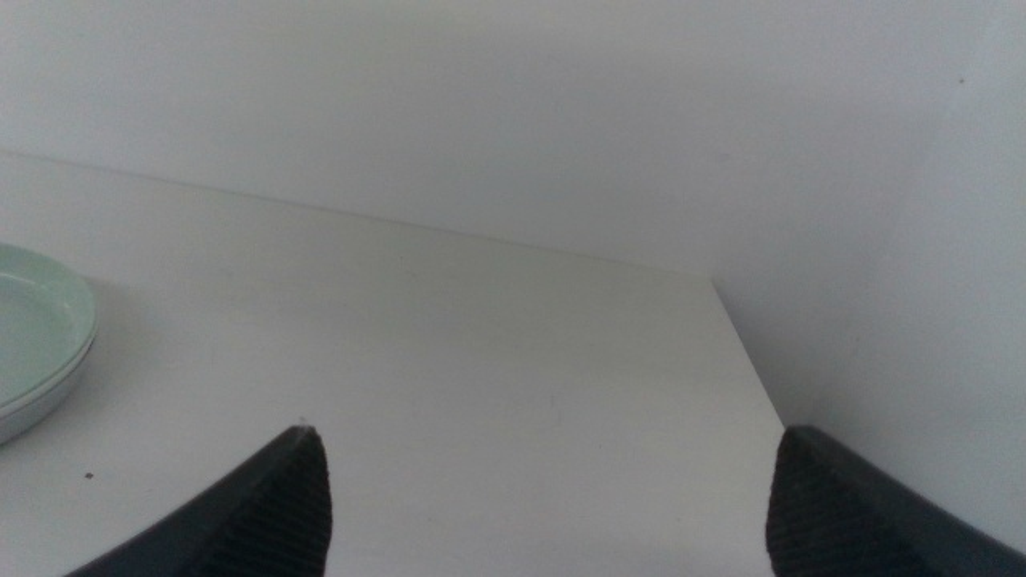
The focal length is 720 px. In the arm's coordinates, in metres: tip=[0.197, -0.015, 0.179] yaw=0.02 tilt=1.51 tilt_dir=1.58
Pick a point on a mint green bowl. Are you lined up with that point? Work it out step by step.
Mint green bowl: at (48, 306)
Going straight down, the gripper lands: below the picture
Error right in the picture: about -0.250 m
Error up in the picture: about 0.279 m
Picture right, in the arm's axes = (cos(yaw), sin(yaw)) = (cos(0.02), sin(0.02)) = (1.000, 0.020)
Picture up, in the arm's axes = (-sin(yaw), cos(yaw)) = (-0.020, 1.000)
Move = error right * picture right + error up * picture up = -0.250 * (1.000, 0.020) + 0.279 * (-0.020, 1.000) = (-0.256, 0.274) m
New position = tip + move = (0.197, -0.015) + (-0.256, 0.274) = (-0.059, 0.259) m
Length of the move = sqrt((-0.256)^2 + 0.274^2) = 0.375 m
Lined up (within 0.02 m)? 0.375 >= 0.02, so no
